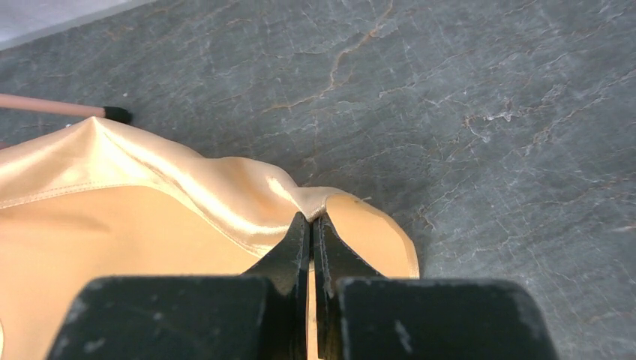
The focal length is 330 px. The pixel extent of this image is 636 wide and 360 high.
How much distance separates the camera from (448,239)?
0.888 feet

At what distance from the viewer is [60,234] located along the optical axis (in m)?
0.260

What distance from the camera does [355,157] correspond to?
1.005ft

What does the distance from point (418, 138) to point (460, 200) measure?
0.065 m

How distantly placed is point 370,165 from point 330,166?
0.039 m

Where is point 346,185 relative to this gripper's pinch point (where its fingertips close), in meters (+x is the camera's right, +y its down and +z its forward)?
(0.030, -0.013, 0.155)

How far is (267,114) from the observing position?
0.343 metres

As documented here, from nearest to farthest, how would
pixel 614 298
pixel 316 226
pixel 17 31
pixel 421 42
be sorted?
pixel 316 226 < pixel 614 298 < pixel 421 42 < pixel 17 31

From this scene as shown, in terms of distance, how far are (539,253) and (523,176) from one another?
0.061 m

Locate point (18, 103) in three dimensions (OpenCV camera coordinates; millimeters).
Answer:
(-298, -78, 322)

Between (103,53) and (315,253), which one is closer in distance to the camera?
(315,253)

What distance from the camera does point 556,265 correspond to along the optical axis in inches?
9.66

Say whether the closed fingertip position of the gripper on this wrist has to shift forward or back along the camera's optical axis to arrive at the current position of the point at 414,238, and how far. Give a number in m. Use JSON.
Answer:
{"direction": "forward", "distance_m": 0.129}

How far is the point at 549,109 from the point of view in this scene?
0.871 ft

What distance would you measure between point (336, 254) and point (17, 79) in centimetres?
61.8

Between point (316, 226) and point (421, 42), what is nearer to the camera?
point (316, 226)

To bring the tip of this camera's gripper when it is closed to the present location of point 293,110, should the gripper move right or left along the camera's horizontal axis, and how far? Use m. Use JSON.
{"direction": "left", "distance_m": 0.022}

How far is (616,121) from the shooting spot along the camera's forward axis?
9.85 inches

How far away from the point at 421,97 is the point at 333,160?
0.100 meters

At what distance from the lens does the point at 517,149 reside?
10.51 inches

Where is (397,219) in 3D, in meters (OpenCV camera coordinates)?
(0.072, 0.034, 0.286)

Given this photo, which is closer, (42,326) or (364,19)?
(42,326)

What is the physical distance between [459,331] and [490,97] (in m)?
0.298

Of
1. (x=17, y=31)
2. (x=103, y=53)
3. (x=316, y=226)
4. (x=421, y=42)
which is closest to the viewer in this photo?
(x=316, y=226)

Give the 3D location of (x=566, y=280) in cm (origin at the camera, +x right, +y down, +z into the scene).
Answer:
(18.8, 7.5, 24.2)

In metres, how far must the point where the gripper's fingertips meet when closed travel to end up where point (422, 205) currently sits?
0.162

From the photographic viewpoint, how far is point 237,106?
1.165ft
